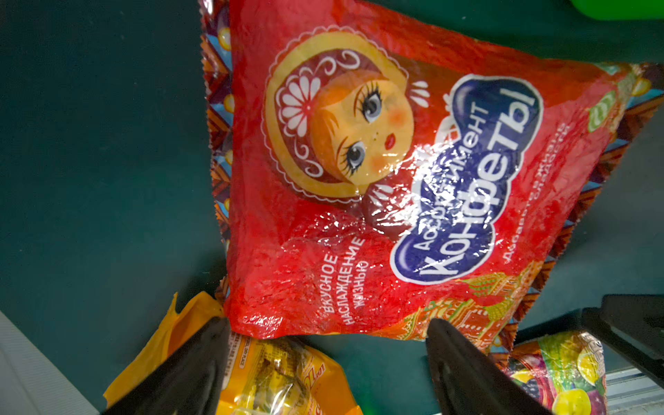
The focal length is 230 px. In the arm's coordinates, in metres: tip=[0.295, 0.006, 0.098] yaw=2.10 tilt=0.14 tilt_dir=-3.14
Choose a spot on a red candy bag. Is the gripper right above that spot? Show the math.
Red candy bag: at (420, 143)
Spot straight below the gripper: (324, 274)
Gap right in the picture ≈ 0.045 m
Gap up in the picture ≈ 0.067 m
Picture right, in the arm's axes = (cos(yaw), sin(yaw)) = (cos(2.10), sin(2.10)) = (-0.505, 0.863)
Picture up, in the arm's axes = (-sin(yaw), cos(yaw)) = (-0.863, -0.505)
Move = gap right × picture right + gap up × picture up = 0.045 × (-0.505, 0.863) + 0.067 × (-0.863, -0.505) = (-0.081, 0.005) m
Target = tip + move = (0.295, 0.006) + (-0.081, 0.005) = (0.214, 0.011) m
Distance to move = √((-0.081)² + 0.005²) = 0.081 m
Lined up (within 0.02 m)? 0.081 ≥ 0.02, so no
